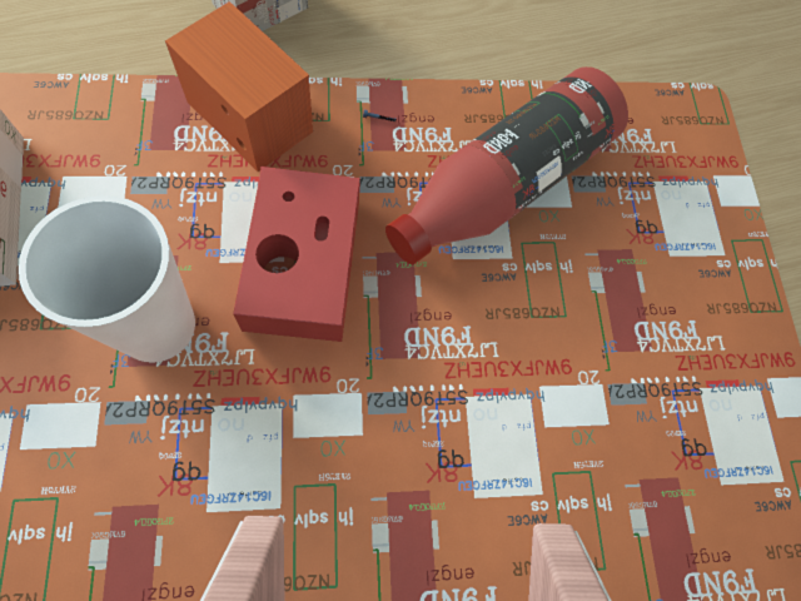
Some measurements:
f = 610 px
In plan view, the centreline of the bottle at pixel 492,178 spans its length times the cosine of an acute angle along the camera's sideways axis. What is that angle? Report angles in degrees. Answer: 40
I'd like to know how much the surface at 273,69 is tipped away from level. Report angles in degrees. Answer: 0
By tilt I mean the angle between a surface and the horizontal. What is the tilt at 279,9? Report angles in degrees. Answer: 90
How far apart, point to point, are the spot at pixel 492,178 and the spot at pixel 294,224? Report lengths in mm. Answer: 126
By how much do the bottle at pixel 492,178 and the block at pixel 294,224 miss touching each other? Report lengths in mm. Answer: 20
